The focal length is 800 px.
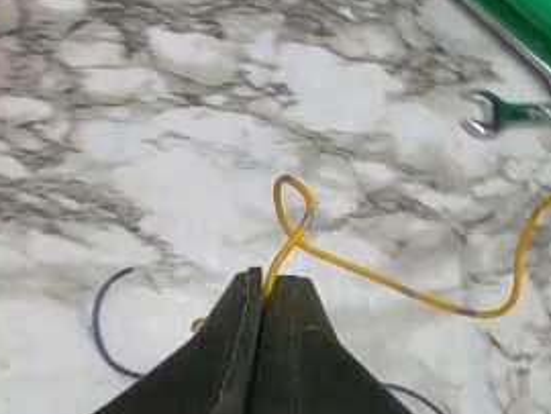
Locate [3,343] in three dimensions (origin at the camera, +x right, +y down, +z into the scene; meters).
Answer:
(-0.094, 0.047, 0.280)

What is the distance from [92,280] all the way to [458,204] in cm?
17.5

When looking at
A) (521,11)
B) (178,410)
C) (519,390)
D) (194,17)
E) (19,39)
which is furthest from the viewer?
(521,11)

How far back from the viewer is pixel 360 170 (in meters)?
0.358

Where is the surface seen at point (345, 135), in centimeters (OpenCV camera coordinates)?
(3.2, -3.2, 35.9)

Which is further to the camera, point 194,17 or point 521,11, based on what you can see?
point 521,11

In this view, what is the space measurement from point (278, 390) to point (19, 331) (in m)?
0.214

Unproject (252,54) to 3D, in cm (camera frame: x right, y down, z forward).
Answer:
(-1.0, -6.7, 34.8)

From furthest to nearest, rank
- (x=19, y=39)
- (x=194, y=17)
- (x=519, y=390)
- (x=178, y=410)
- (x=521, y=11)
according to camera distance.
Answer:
(x=521, y=11) → (x=519, y=390) → (x=194, y=17) → (x=19, y=39) → (x=178, y=410)

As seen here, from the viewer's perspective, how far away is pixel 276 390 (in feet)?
0.295

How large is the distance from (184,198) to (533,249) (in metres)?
0.179

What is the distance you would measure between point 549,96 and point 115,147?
0.235 metres

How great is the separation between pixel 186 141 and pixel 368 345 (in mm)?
114

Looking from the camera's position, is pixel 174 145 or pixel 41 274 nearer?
pixel 41 274

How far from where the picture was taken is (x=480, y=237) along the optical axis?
14.85 inches

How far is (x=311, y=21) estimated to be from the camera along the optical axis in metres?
0.366

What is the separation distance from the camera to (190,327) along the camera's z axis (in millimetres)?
309

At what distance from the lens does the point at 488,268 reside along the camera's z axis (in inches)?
14.77

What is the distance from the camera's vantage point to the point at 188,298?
311 millimetres

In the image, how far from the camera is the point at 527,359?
1.220ft

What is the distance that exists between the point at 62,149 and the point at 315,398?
9.32 inches

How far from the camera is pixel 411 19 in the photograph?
0.391 meters

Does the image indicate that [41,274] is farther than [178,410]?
Yes
